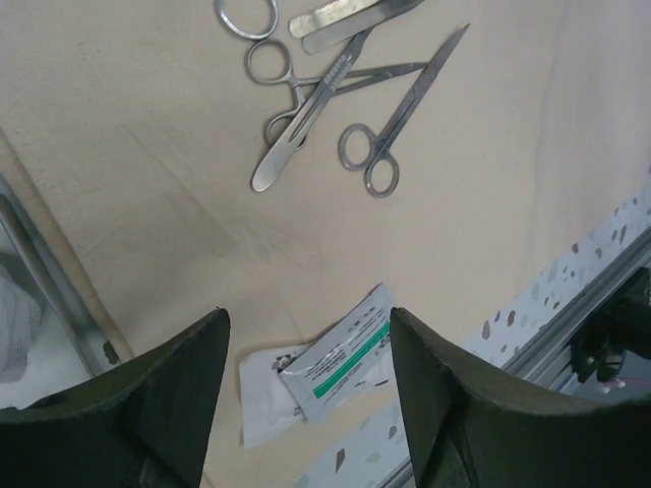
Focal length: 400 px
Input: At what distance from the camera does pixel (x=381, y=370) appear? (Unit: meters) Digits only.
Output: 0.284
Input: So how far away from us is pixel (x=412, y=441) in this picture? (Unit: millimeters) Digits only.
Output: 113
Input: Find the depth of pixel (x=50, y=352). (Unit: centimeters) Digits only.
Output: 17.2
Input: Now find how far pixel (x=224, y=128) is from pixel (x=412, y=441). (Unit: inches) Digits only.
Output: 6.3
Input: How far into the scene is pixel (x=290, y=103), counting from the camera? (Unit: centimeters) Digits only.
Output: 21.2
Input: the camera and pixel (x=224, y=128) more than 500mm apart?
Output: nope
